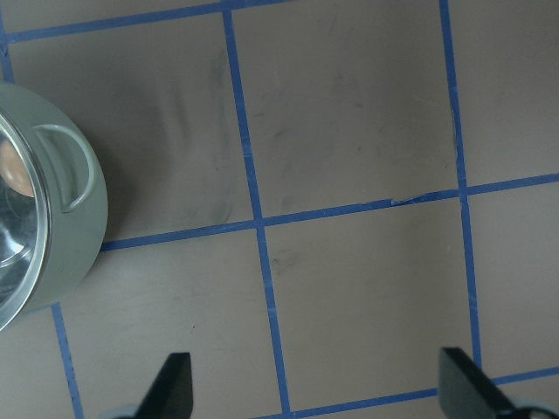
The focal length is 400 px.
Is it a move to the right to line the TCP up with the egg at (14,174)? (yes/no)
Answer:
no
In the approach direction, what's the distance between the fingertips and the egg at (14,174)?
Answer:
Something like 0.214 m.
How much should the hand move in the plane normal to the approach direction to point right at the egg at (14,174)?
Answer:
Move 0.255 m to the left and 0.071 m up.
